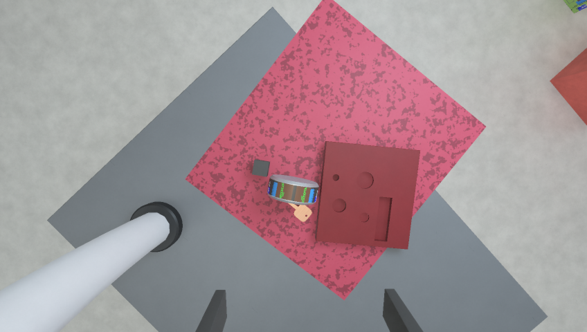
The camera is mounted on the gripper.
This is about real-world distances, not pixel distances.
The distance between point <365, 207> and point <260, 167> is 20.2 cm.
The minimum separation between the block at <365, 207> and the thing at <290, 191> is 1.2 cm.
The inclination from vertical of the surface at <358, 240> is 90 deg.
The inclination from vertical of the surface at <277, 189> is 54 deg.
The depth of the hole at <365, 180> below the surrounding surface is 0.5 cm.
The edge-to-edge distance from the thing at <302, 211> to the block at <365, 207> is 1.1 cm.
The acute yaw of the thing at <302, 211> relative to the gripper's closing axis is 40 deg.
